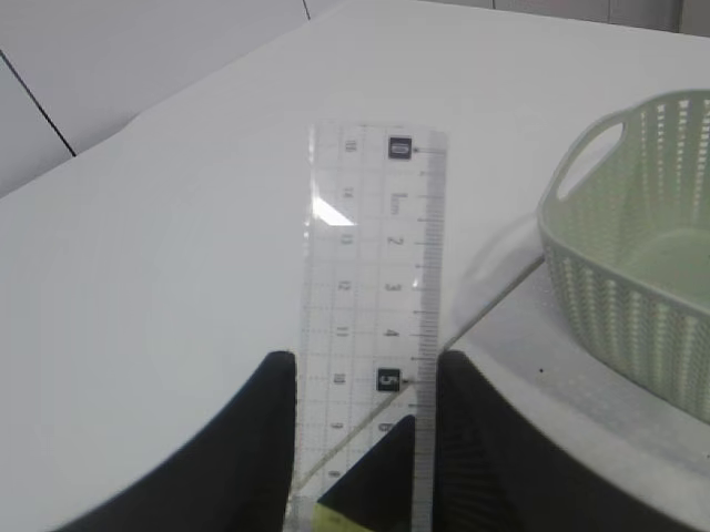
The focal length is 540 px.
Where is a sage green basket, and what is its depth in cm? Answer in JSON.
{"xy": [627, 237], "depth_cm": 34.5}
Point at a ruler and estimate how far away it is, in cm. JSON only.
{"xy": [368, 354], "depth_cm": 11.9}
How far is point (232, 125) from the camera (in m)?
0.648
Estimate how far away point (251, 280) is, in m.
0.434
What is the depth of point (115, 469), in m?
0.338
